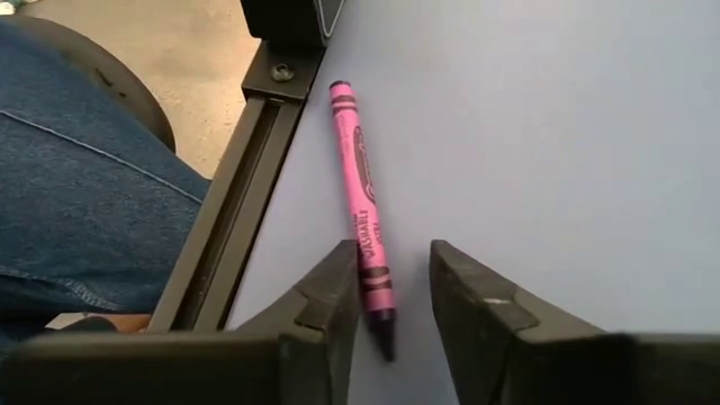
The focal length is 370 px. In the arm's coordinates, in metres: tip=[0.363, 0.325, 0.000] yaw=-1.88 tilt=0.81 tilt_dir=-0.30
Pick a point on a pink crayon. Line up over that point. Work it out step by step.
Pink crayon: pixel (359, 179)
Where the gripper would land: (393, 265)
Error right in the image: about -0.010 m
Error up in the image: about 0.025 m
Image right, in the arm's axes = (cos(yaw), sin(yaw)) = (cos(-1.88), sin(-1.88)) = (-0.304, -0.953)
Image up, in the arm's axes = (-sin(yaw), cos(yaw)) = (0.953, -0.304)
Move = error right * image right + error up * image up = -0.010 * (-0.304, -0.953) + 0.025 * (0.953, -0.304) = (0.027, 0.002) m
Goal = tip + move = (0.363, 0.325) + (0.027, 0.002) = (0.390, 0.327) m
Length of the move = sqrt(0.027^2 + 0.002^2) = 0.027 m
Lined up already (within 0.02 m)? 0.027 >= 0.02, so no
